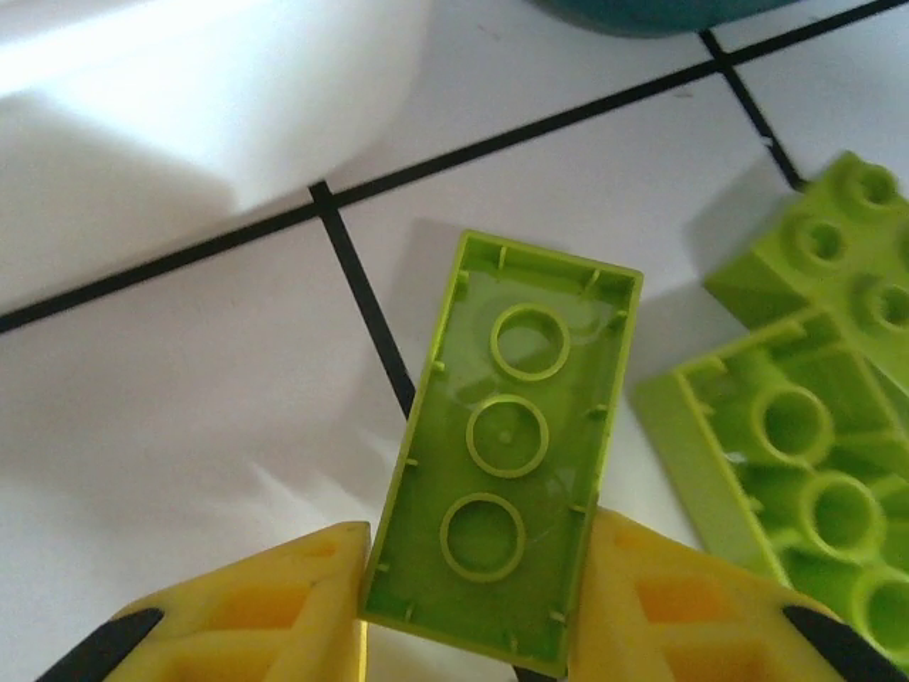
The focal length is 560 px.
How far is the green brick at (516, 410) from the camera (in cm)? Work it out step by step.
Physical span ≈ 6.2 cm
Opposite edges: (458, 647), (556, 253)
Span in the image = √((556 - 458)² + (647 - 253)²) = 406 px
Depth = focal length × physical span / span in the image = 560 × 6.2 / 406 = 8.6 cm
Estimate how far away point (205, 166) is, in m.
0.085
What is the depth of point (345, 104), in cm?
9.2
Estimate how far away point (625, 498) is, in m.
0.108
